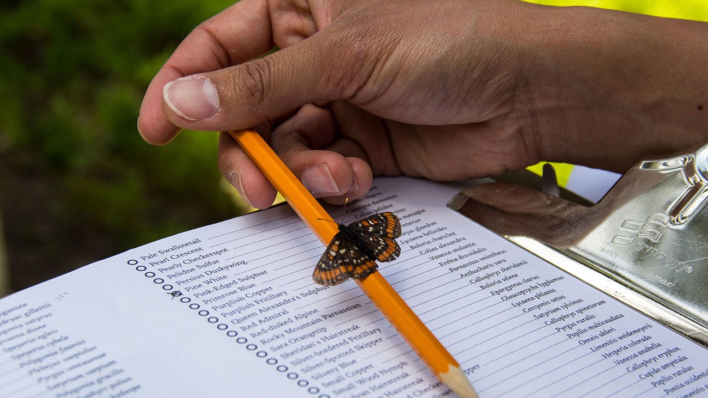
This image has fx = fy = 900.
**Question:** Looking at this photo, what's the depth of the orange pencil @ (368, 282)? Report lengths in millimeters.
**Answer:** The orange pencil @ (368, 282) sits about 292 mm away.

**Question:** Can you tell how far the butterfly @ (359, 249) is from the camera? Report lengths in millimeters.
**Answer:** Its depth is about 298 mm.

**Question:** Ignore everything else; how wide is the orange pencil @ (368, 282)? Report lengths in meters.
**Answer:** Best guess: 0.007 m.

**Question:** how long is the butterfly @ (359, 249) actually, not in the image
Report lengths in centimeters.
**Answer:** My estimate is 3.4 cm.

